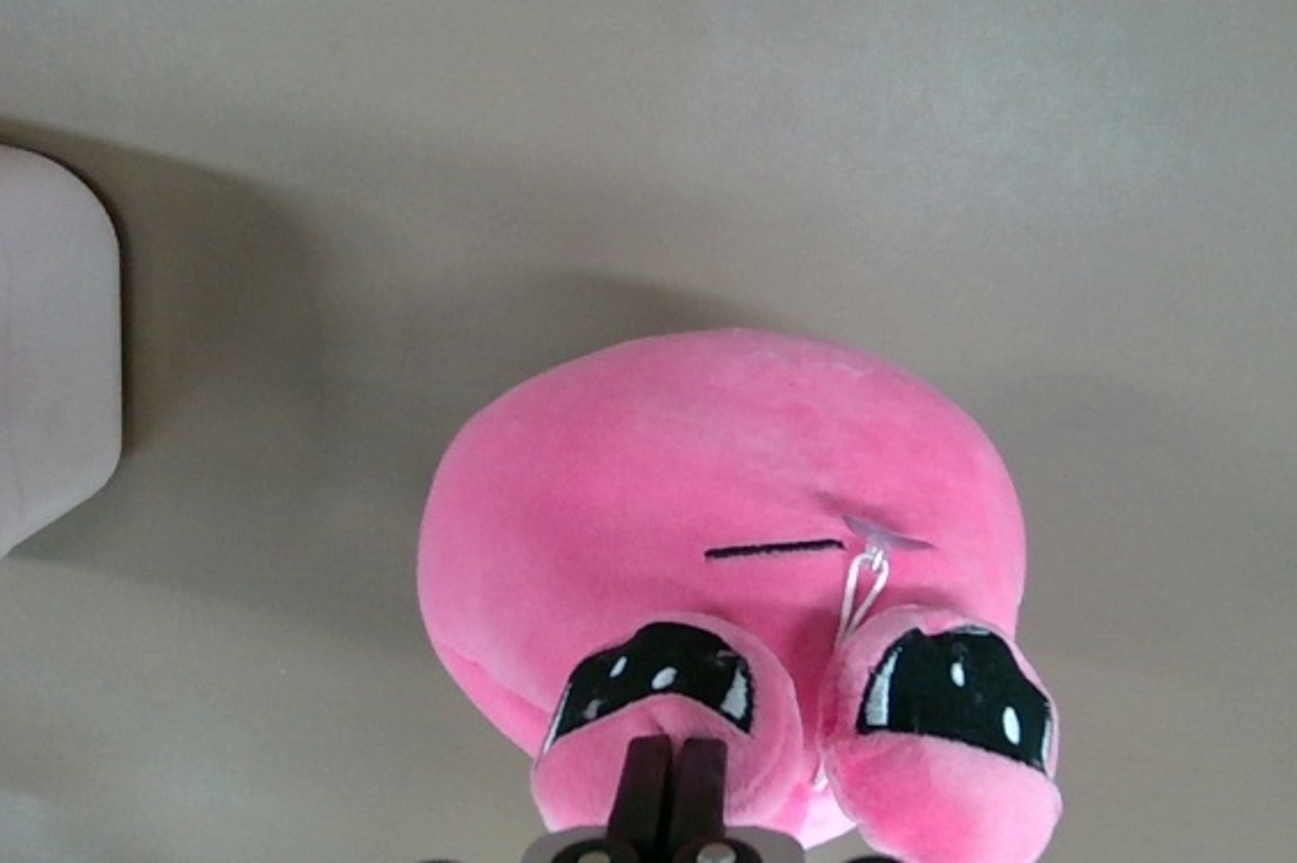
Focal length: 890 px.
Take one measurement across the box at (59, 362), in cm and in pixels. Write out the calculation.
Actual size ≈ 17.8 cm
Edge pixels: (59, 166), (59, 517)
Size in pixels = 517 − 166 = 351 px
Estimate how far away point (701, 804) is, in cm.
13.4
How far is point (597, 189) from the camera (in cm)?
45.9
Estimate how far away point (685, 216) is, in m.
0.462
